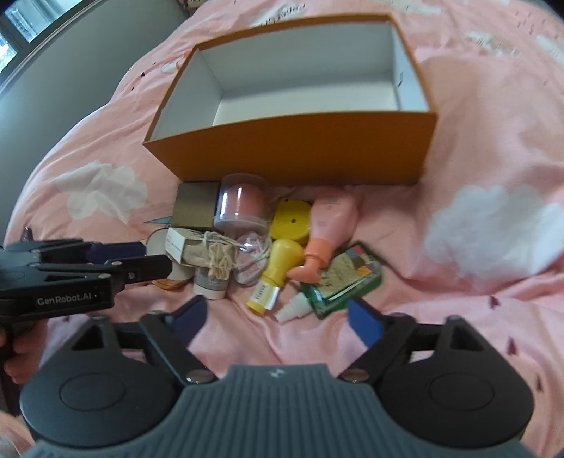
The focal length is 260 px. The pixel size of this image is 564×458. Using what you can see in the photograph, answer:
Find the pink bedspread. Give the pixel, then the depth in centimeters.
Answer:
[475, 148], 19.3 centimeters

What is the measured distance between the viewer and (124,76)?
624 mm

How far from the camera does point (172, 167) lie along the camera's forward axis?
297mm

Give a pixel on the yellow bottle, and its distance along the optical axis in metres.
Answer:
[273, 278], 0.267 metres

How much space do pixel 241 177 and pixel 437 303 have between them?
0.242 m

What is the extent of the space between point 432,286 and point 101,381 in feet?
0.905

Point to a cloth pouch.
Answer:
[215, 259]

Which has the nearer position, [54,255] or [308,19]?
[54,255]

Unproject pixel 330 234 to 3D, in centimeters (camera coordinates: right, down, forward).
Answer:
(5.0, -0.3, 25.5)

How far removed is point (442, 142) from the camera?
22.8 cm

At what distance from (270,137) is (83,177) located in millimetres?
294

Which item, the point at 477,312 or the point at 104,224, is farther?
the point at 104,224

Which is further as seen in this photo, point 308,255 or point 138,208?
point 138,208

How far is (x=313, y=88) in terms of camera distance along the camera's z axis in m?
0.362

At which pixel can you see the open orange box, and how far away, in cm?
(292, 155), 25.7 cm

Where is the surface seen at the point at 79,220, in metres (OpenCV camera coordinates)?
(-0.274, -0.023, 0.290)

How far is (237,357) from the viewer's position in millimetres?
222

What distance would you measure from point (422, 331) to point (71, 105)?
1.679 meters

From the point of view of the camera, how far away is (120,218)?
12.59 inches

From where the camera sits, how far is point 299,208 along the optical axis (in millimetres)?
303

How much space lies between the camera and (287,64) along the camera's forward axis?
13.92 inches
